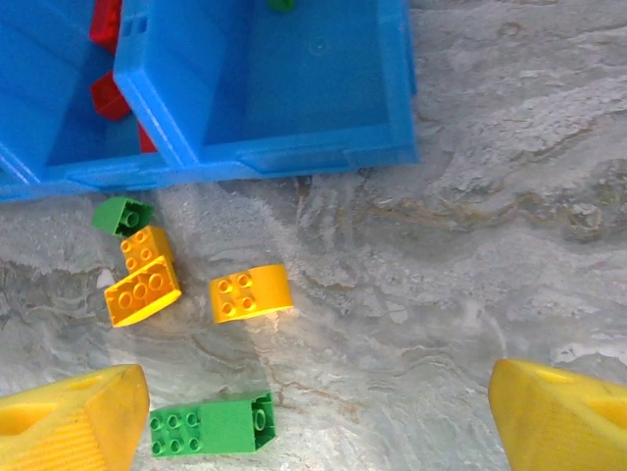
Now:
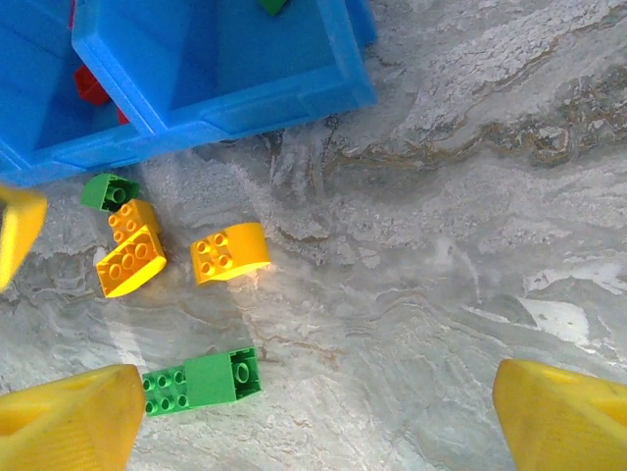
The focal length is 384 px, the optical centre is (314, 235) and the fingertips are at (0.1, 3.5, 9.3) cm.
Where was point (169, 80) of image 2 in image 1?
[204, 115]
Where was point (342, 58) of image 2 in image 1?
[396, 121]
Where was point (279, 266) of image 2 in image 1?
[302, 311]
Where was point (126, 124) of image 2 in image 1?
[154, 152]
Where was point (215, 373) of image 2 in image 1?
[232, 420]
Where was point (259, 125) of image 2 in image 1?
[294, 168]
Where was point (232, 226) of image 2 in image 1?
[257, 267]
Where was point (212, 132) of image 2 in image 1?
[244, 171]
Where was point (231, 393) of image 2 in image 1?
[250, 444]
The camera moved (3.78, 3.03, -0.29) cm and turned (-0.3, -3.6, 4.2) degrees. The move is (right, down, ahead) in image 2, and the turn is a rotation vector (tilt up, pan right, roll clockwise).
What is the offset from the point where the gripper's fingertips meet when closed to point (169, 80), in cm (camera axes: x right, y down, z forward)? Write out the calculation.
In image 1: (204, 115)
Lens distortion: small
With the camera's turn undone = (204, 115) rotated by (0.3, 3.6, -4.2) degrees = (221, 122)
Disparity in x = 221 - 169 = 52 px
Pixels from centre = 221 - 314 = -93 px
Depth = (focal length * move right - pixels from centre * move ahead) / disparity = (384 * 3.78 - (-93) * (-0.29)) / 52 = (1451.52 - 26.97) / 52 = 1424.55 / 52 = 27.4 cm
Right of the camera = (x - centre x) * depth / focal length = (169 - 314) * 27.4 / 384 = -10.3 cm
Down from the camera = (y - centre y) * depth / focal length = (80 - 235) * 27.4 / 384 = -11.1 cm
Offset = (right, down, depth) - fingertips = (-10.3, -11.1, 27.4) - (0.1, 3.5, 9.3) = (-10.4, -14.6, 18.1) cm
If I closed now, would that point be between the fingertips? no
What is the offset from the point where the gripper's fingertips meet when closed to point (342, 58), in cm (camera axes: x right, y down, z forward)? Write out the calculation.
In image 1: (396, 121)
Lens distortion: small
With the camera's turn undone = (396, 121) rotated by (0.3, 3.6, -4.2) degrees = (413, 110)
Disparity in x = 413 - 342 = 71 px
Pixels from centre = 413 - 314 = 99 px
Depth = (focal length * move right - pixels from centre * move ahead) / disparity = (384 * 3.78 - 99 * (-0.29)) / 71 = (1451.52 - (-28.71)) / 71 = 1480.23 / 71 = 20.8 cm
Right of the camera = (x - centre x) * depth / focal length = (342 - 314) * 20.8 / 384 = 1.5 cm
Down from the camera = (y - centre y) * depth / focal length = (58 - 235) * 20.8 / 384 = -9.6 cm
Offset = (right, down, depth) - fingertips = (1.5, -9.6, 20.8) - (0.1, 3.5, 9.3) = (1.4, -13.1, 11.5) cm
If I closed now, would that point be between the fingertips? no
